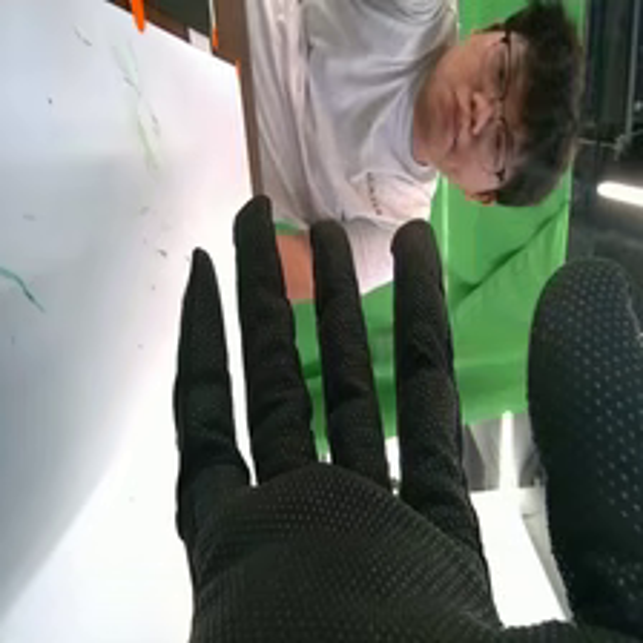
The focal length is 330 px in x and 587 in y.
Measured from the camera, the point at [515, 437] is 3047 mm away.
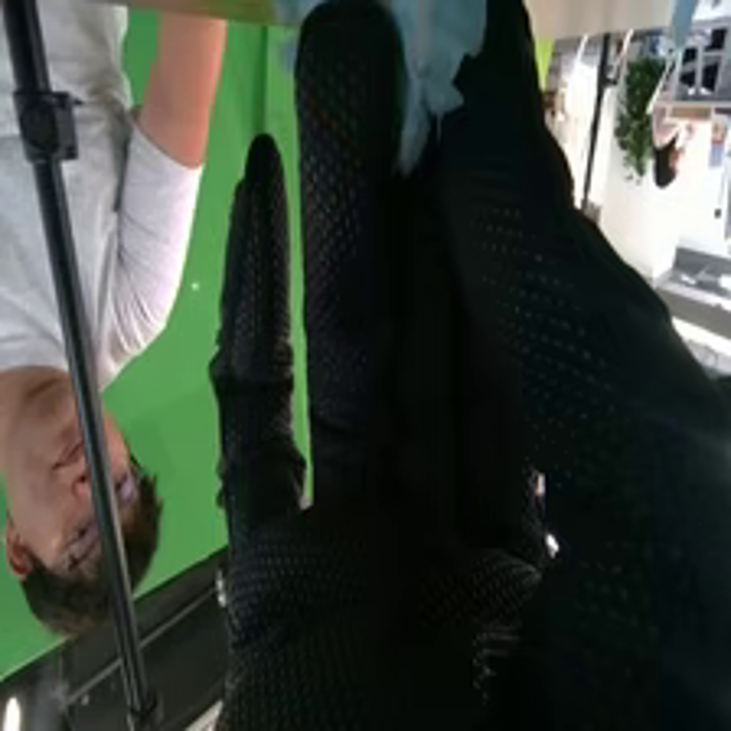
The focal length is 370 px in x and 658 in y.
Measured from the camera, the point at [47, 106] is 308 mm away.
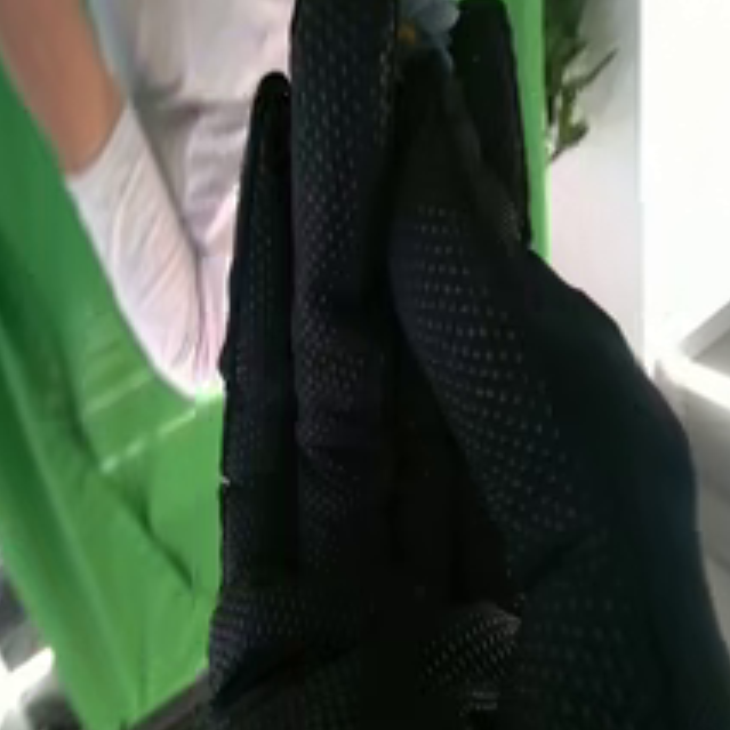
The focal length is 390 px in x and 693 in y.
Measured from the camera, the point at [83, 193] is 493 mm away.
